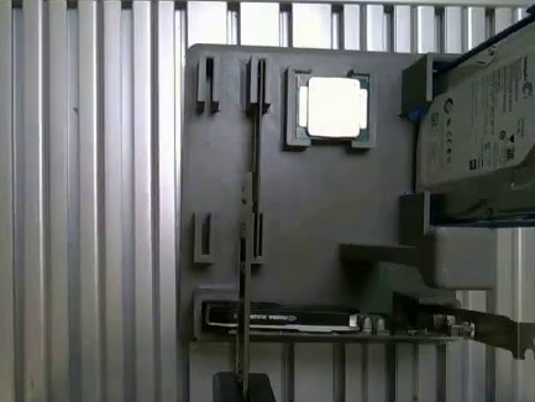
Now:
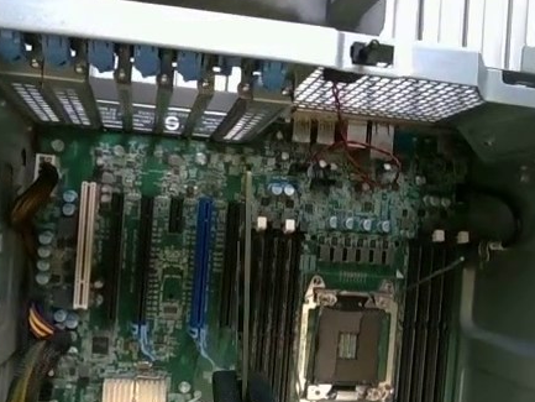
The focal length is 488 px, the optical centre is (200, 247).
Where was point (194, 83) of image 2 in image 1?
out of view
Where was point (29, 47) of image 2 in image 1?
out of view
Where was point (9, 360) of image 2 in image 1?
out of view
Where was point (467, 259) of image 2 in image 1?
out of view
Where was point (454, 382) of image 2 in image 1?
out of view
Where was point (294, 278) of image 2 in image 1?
out of view
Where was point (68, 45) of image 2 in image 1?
out of view
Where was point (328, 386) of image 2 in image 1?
out of view
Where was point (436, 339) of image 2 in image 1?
out of view
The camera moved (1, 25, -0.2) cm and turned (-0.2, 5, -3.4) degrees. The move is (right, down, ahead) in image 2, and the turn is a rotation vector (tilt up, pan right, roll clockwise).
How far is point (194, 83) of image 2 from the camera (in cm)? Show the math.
In image 1: out of view, so can't triangulate
Estimated depth ≈ 23.6 cm
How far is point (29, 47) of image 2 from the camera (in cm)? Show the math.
In image 1: out of view, so can't triangulate
Estimated depth ≈ 22.1 cm
